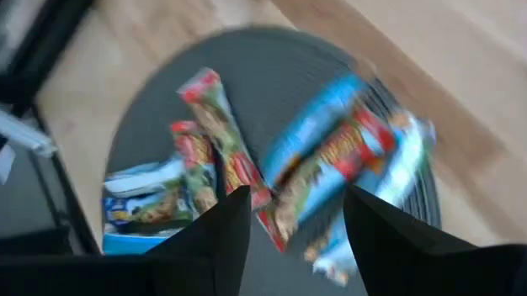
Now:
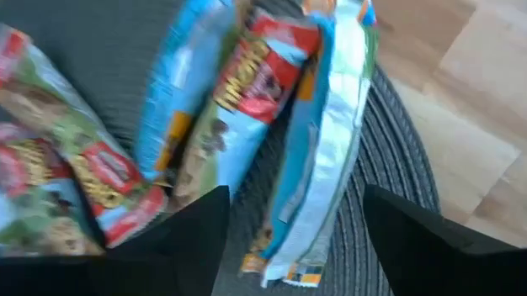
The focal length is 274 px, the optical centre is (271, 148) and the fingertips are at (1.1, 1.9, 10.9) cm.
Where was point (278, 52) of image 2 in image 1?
[366, 141]
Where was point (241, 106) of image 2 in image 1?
[334, 164]
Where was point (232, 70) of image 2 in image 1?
[335, 141]
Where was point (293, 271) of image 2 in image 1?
[333, 266]
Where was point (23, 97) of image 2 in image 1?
[210, 114]
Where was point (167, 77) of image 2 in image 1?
[296, 132]
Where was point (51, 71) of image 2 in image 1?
[224, 97]
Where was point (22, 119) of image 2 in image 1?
[203, 124]
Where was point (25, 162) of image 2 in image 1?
[197, 149]
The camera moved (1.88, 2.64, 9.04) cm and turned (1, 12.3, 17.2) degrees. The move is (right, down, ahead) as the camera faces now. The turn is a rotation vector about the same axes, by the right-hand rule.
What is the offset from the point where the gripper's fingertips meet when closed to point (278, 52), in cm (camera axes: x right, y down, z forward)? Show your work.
Match in image 1: (366, 141)
Lens distortion: small
Corrected for the turn = (366, 141) rotated by (-1, -12.3, -17.2) degrees = (299, 128)
Shift in y = 128 − 52 = 76 px
Pixels from centre = 128 − 148 = -20 px
Depth = (focal length × move down − pixels from centre × move ahead) / shift = (274 × 2.64 − (-20) × 9.04) / 76 = (723.36 − (-180.8)) / 76 = 904.16 / 76 = 11.9 cm
Right of the camera = (x − centre x) × depth / focal length = (278 − 271) × 11.9 / 274 = 0.3 cm
Down from the camera = (y − centre y) × depth / focal length = (52 − 148) × 11.9 / 274 = -4.2 cm
Offset = (right, down, depth) − fingertips = (0.3, -4.2, 11.9) − (1.1, 1.9, 10.9) = (-0.8, -6.1, 1.0) cm
Is that point where the fingertips would close? no
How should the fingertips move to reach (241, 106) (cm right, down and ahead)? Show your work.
Match in image 1: (334, 164)
Lens distortion: small
Corrected for the turn = (334, 164) rotated by (-1, -12.3, -17.2) degrees = (278, 158)
Shift in y = 158 − 106 = 52 px
Pixels from centre = 158 − 148 = 10 px
Depth = (focal length × move down − pixels from centre × move ahead) / shift = (274 × 2.64 − 10 × 9.04) / 52 = (723.36 − 90.4) / 52 = 632.96 / 52 = 12.2 cm
Right of the camera = (x − centre x) × depth / focal length = (241 − 271) × 12.2 / 274 = -1.3 cm
Down from the camera = (y − centre y) × depth / focal length = (106 − 148) × 12.2 / 274 = -1.9 cm
Offset = (right, down, depth) − fingertips = (-1.3, -1.9, 12.2) − (1.1, 1.9, 10.9) = (-2.4, -3.8, 1.3) cm
Is that point where the fingertips would close? no
